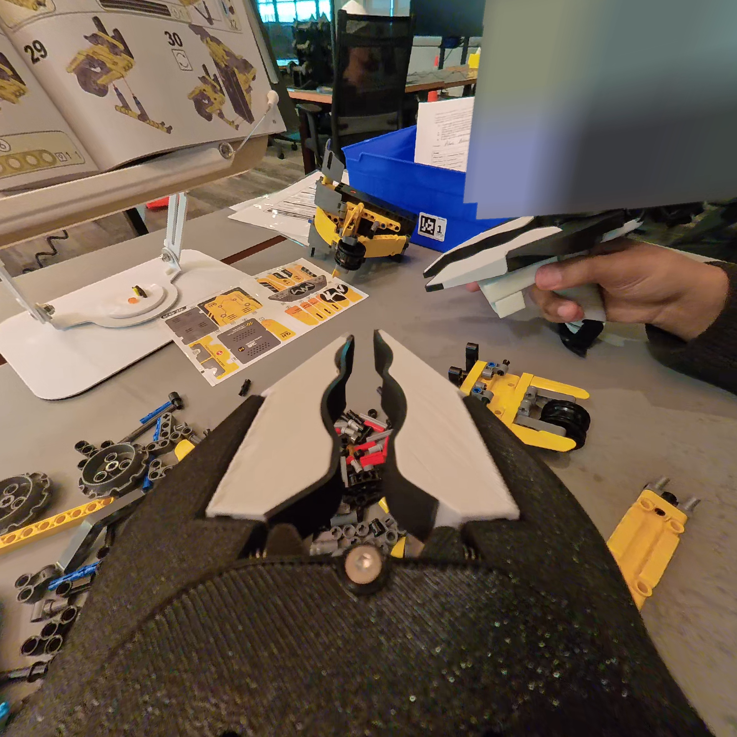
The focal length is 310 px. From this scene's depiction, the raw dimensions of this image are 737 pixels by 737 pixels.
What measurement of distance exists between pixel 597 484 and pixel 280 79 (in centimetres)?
44.4

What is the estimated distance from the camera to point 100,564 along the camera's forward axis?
17.0 cm

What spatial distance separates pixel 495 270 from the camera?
0.769ft

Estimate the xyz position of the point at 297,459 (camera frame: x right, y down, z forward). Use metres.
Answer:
(-0.017, 0.022, 0.075)

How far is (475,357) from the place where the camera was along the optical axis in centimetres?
24.9

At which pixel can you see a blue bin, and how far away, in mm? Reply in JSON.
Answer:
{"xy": [399, 175], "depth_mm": 390}

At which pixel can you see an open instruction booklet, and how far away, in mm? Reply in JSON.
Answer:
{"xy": [119, 80], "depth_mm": 196}

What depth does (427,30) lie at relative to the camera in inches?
167.62

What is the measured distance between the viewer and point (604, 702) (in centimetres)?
3.9

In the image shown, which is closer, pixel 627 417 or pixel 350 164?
pixel 627 417

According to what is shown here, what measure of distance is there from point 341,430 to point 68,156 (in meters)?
0.245

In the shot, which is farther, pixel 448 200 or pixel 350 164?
pixel 350 164

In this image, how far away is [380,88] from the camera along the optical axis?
1708 mm

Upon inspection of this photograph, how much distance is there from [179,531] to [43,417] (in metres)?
0.286

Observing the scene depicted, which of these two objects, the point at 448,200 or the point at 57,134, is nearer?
the point at 57,134

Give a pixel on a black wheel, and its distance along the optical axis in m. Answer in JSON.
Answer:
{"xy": [567, 418], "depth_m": 0.209}

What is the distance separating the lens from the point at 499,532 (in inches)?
2.39

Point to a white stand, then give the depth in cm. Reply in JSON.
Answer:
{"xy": [80, 339], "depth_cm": 30.1}

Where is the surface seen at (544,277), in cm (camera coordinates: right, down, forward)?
(13.2, -6.8, 23.2)

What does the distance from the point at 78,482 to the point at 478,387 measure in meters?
0.284

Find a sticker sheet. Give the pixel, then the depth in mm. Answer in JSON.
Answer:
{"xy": [263, 315], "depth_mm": 330}

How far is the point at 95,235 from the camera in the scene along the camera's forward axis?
2.090 metres
